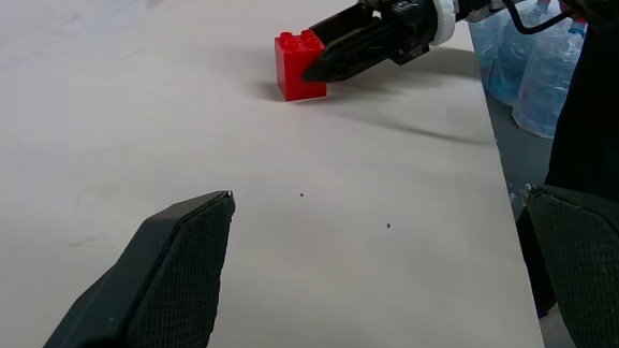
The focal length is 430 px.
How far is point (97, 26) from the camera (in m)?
0.415
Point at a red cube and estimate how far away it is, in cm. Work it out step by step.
Position in the image: (296, 51)
Opposite edges: (299, 36), (303, 99)
Apparent size = √((303 - 299)² + (99 - 36)²) = 63 px
Actual size ≈ 4.4 cm
Depth = focal length · actual size / apparent size = 430 · 4.4 / 63 = 30.0 cm
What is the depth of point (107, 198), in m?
0.210
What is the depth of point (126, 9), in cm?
46.2
